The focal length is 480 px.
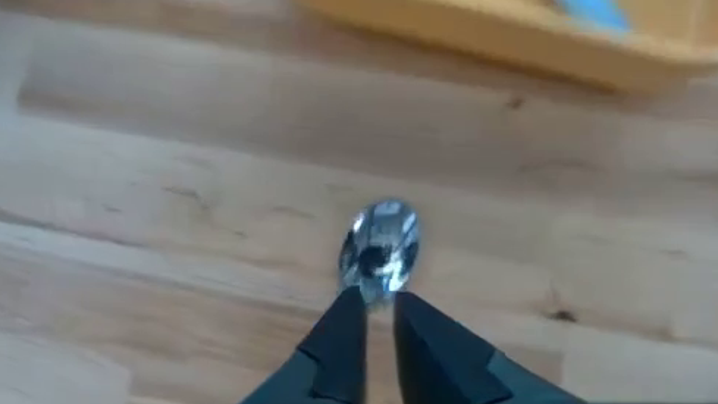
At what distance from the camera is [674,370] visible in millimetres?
186

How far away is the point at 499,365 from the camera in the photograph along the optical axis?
0.228 feet

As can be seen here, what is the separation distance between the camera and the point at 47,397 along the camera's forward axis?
0.186 meters

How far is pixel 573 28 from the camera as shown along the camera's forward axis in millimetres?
155

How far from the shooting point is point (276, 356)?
188 mm

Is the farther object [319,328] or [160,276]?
[160,276]

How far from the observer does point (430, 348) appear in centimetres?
7.5

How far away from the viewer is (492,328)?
0.189 metres

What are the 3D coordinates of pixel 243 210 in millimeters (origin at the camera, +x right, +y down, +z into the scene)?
(-48, 4, 196)

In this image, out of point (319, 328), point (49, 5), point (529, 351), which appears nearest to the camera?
point (319, 328)

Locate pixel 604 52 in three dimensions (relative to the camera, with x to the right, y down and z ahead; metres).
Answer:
(0.083, -0.050, 0.165)

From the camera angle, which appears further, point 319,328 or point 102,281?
point 102,281

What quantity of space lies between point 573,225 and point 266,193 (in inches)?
4.94

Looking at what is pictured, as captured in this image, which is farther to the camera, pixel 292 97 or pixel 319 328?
pixel 292 97

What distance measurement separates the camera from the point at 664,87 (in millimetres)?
190

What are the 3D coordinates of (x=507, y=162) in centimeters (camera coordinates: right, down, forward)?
(6.0, -1.6, 19.8)

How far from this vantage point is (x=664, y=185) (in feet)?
0.643

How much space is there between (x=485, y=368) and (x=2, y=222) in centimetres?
21.3

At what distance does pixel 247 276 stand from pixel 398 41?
0.383 ft

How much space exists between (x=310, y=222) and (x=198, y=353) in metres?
0.070

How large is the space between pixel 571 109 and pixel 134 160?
184mm

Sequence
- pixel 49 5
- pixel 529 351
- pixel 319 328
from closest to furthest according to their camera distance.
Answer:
pixel 319 328
pixel 529 351
pixel 49 5

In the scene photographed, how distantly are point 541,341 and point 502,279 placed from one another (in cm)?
2.8
